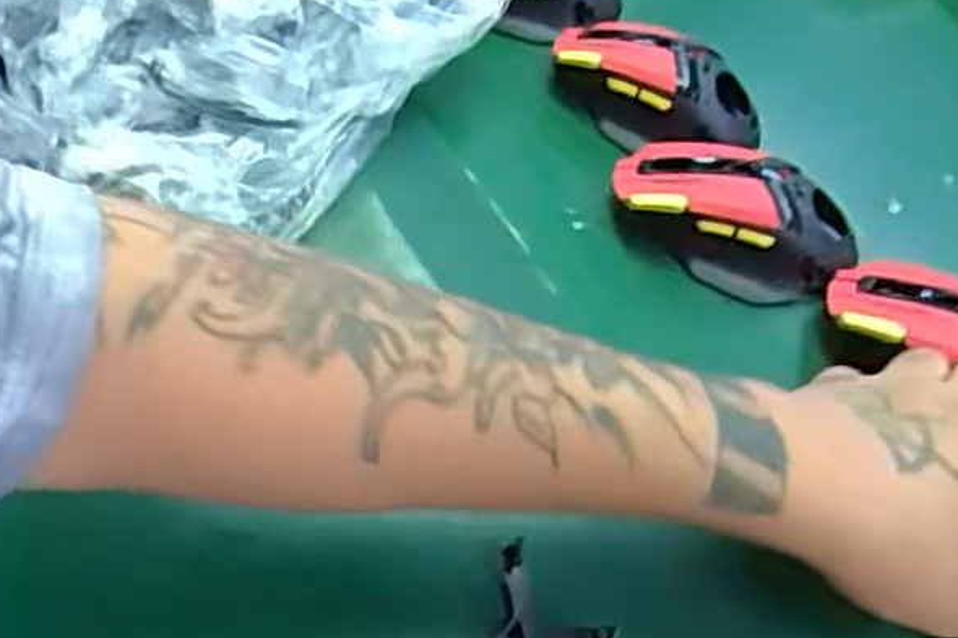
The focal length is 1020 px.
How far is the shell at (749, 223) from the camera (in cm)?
49.5
